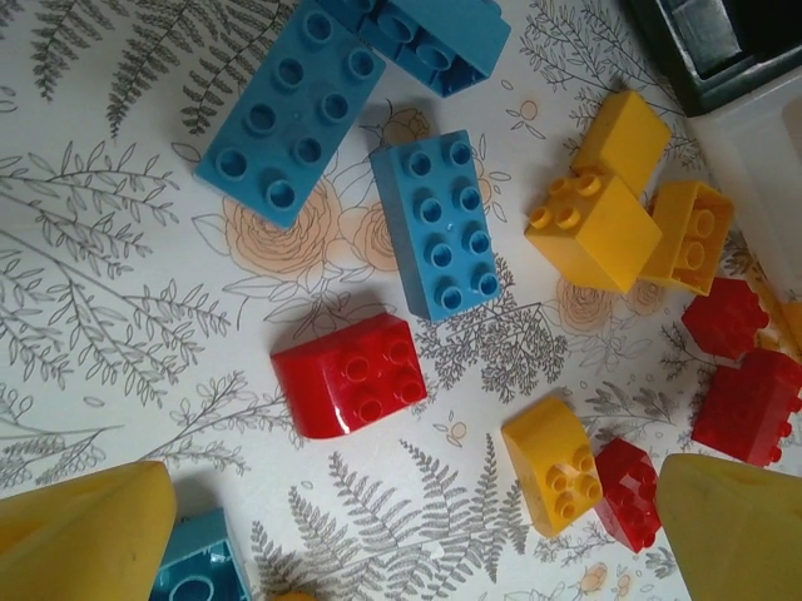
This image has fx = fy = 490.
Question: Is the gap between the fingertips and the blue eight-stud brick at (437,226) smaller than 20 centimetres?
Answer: yes

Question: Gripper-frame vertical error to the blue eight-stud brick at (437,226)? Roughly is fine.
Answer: 2 centimetres up

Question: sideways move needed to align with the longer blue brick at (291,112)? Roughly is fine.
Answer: 4 centimetres to the left

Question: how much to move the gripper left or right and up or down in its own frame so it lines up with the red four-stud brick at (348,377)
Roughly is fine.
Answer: 2 centimetres to the left; 2 centimetres down

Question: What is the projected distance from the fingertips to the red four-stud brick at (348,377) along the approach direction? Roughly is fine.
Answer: roughly 7 centimetres

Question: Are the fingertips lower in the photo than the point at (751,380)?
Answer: yes

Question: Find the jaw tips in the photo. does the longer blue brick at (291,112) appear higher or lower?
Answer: higher

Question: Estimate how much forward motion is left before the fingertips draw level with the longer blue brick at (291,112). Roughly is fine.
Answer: roughly 9 centimetres

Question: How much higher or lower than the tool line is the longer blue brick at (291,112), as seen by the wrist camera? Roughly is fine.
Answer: 6 centimetres up

